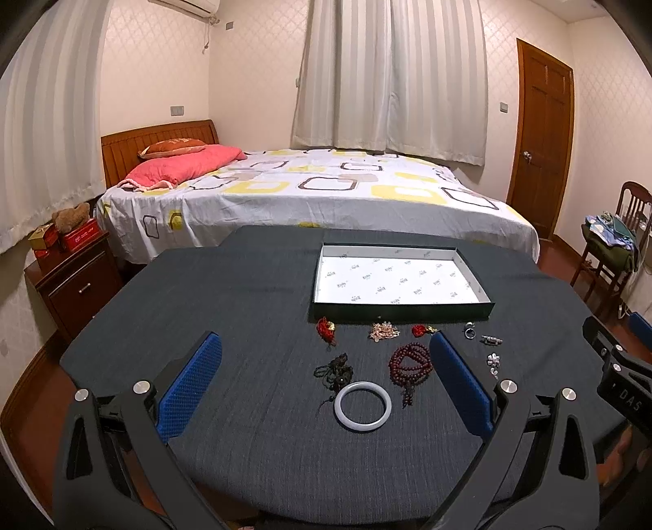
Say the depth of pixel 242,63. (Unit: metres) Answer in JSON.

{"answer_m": 1.67}

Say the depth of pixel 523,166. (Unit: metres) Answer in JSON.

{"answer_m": 1.70}

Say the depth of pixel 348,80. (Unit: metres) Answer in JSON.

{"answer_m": 1.61}

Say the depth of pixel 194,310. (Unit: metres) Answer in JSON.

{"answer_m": 0.41}

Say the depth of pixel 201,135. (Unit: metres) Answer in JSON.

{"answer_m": 1.86}

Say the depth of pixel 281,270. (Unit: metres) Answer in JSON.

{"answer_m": 0.53}

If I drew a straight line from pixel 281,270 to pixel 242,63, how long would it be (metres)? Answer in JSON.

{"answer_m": 2.28}

